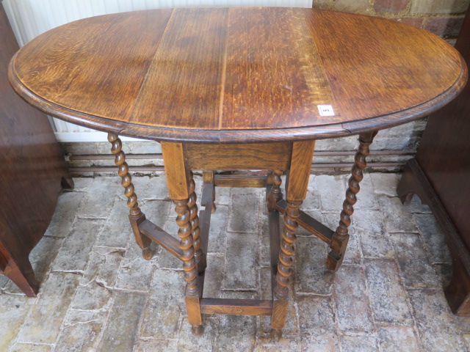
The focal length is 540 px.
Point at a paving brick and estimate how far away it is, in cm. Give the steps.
Pixel: (49, 309)
Endpoints: (31, 342), (69, 273)
Size in pixels = sqrt((69 - 31)^2 + (342 - 273)^2) = 79 px
Physical size ≈ 19.5 cm
Depth = focal length * physical size / size in pixels = 540 * 19.5 / 79 = 133.3 cm
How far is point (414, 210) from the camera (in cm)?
160.3
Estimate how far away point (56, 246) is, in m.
1.503
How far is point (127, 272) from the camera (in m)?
1.430
